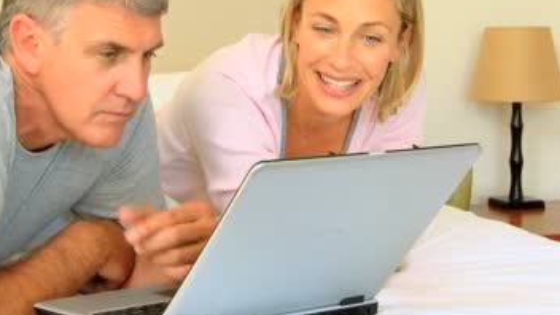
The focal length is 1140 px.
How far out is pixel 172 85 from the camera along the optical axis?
2.36 meters

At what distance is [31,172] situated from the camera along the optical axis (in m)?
1.47

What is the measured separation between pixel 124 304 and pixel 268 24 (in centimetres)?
166

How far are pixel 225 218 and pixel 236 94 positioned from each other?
2.47 ft

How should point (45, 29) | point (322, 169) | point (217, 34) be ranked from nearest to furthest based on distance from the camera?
point (322, 169) < point (45, 29) < point (217, 34)

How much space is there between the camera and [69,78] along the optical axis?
136 cm

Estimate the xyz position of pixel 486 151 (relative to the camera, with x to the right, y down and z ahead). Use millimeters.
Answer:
(591, -16, 3289)

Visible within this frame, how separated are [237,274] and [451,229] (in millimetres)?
838

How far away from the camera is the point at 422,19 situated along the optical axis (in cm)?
194

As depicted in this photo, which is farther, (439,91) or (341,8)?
(439,91)

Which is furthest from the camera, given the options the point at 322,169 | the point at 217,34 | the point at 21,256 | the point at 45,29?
the point at 217,34

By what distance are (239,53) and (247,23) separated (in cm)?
100

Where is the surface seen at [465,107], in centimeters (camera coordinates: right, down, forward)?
(52, -14, 323)

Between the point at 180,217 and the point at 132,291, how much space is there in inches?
4.6

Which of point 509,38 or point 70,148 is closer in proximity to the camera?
point 70,148

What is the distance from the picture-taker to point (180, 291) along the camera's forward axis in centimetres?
113

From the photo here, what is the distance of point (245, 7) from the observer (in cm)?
287

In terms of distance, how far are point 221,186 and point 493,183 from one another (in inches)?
66.5

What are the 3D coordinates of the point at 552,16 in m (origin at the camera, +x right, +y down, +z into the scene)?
(0.79, -0.41, 3.29)

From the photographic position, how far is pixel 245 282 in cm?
119

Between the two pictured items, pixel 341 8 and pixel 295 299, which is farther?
pixel 341 8

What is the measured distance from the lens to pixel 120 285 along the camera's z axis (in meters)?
1.61

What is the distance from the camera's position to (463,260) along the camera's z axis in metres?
1.71
